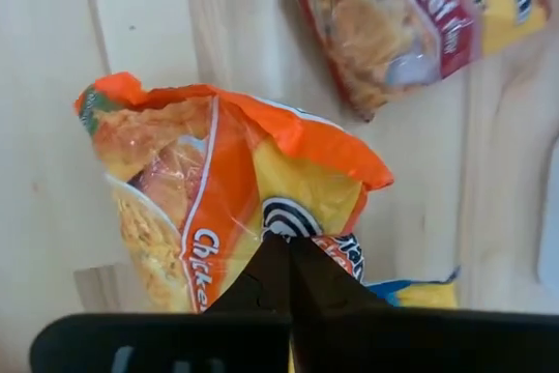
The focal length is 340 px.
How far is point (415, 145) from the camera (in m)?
0.201
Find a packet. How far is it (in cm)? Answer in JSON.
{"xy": [234, 170], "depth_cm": 11.4}
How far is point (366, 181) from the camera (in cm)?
10.7
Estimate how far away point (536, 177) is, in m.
0.221
